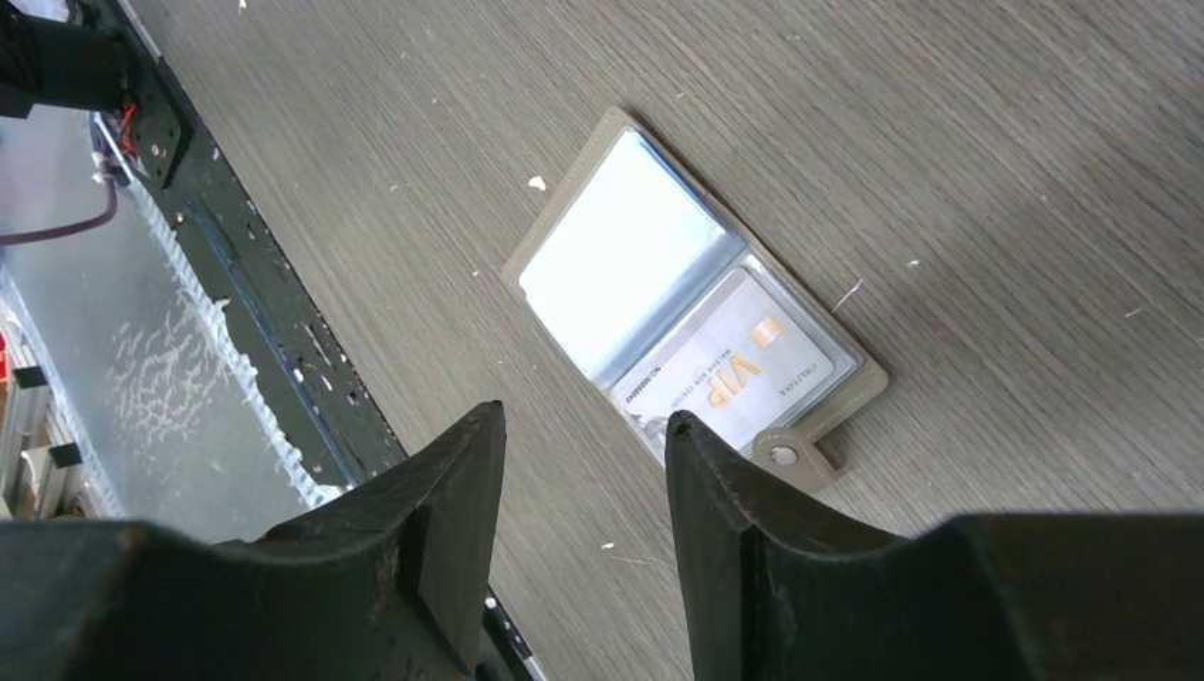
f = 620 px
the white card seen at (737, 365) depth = 0.247 m.
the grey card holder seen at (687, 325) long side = 0.171 m.
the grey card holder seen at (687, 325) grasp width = 0.098 m.
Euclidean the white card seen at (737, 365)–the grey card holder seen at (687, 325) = 0.026 m.
